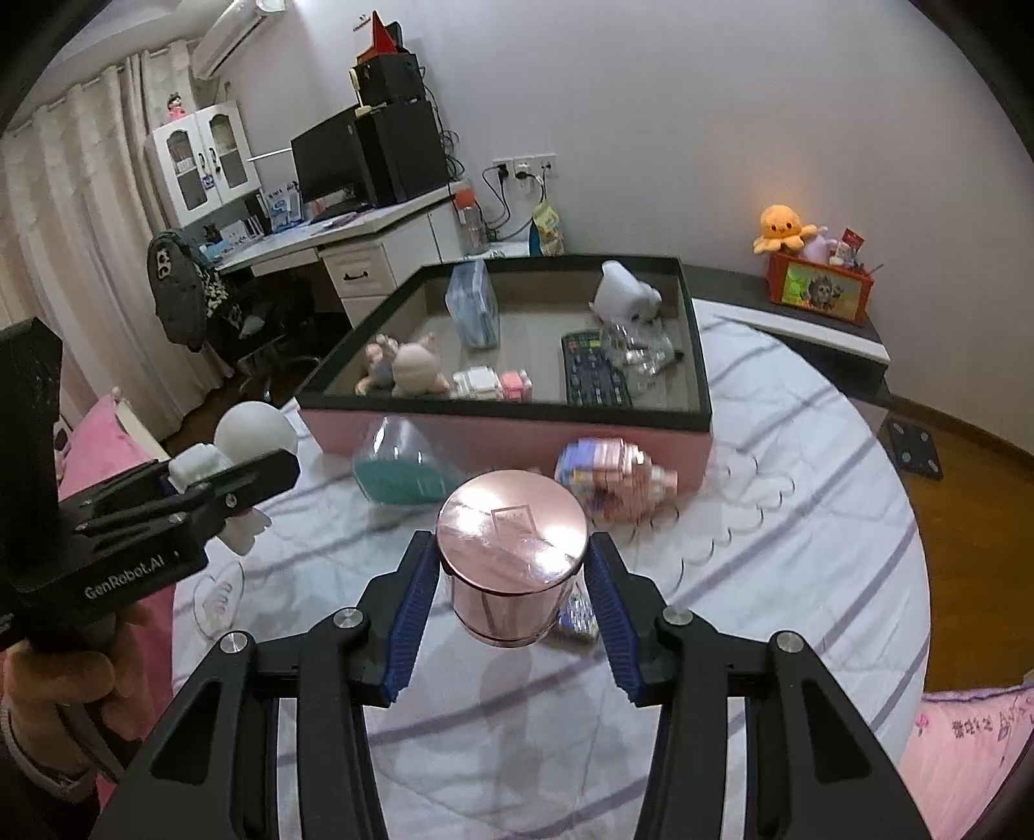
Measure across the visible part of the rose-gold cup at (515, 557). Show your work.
Physical size ≈ 4.0 cm
Edge pixels: (447, 573), (586, 541)
Size in the image = √((586 - 447)² + (573 - 541)²) = 143 px
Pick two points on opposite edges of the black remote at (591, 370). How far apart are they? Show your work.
Physical size ≈ 3.9 cm
Edge pixels: (564, 373), (617, 368)
Size in the image = √((617 - 564)² + (373 - 368)²) = 53 px
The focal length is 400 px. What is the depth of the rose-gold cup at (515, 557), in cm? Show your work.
Depth = focal length × physical size / size in the image = 400 × 4.0 / 143 = 11.2 cm
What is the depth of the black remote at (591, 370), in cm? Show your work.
Depth = focal length × physical size / size in the image = 400 × 3.9 / 53 = 29.4 cm
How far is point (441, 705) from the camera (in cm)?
15.5
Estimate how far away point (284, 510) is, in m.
0.258
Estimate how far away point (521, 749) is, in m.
0.135
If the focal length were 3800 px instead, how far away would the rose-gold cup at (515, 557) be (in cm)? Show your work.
Depth = focal length × physical size / size in the image = 3800 × 4.0 / 143 = 106.3 cm
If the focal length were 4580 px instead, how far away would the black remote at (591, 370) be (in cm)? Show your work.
Depth = focal length × physical size / size in the image = 4580 × 3.9 / 53 = 337.0 cm
